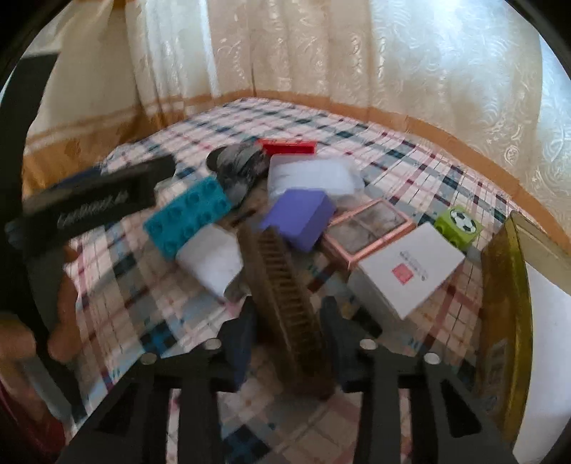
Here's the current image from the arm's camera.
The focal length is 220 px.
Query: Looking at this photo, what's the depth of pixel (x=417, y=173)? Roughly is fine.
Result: 22 cm
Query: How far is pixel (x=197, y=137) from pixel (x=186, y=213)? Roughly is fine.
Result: 26 cm
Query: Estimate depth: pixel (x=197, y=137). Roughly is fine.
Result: 32 cm
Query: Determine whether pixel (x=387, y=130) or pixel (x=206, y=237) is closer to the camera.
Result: Pixel (x=206, y=237)
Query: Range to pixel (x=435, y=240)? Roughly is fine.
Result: 13 cm
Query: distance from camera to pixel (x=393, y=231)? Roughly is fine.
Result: 14 cm
